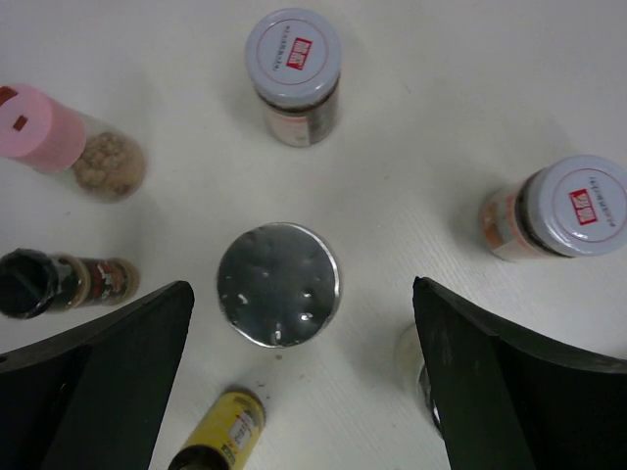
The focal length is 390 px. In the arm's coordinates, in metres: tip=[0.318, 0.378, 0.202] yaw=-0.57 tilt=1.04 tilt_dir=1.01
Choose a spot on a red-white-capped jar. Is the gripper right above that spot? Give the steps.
Red-white-capped jar: pixel (566, 212)
Going straight down, the gripper lands at: (304, 289)
Error right in the picture ~ 0.153 m
Error up in the picture ~ 0.043 m
Picture right, in the arm's axes = (cos(yaw), sin(yaw)) = (cos(-0.57), sin(-0.57)) = (0.842, -0.540)
Picture up, in the arm's axes = (-sin(yaw), cos(yaw)) = (0.540, 0.842)
Move = error right * picture right + error up * picture up = 0.153 * (0.842, -0.540) + 0.043 * (0.540, 0.842) = (0.152, -0.046) m
New position = tip + move = (0.318, 0.378) + (0.152, -0.046) = (0.470, 0.332) m
Length of the move = sqrt(0.152**2 + (-0.046)**2) = 0.159 m
Lined up (within 0.02 m)? 0.159 >= 0.02, so no
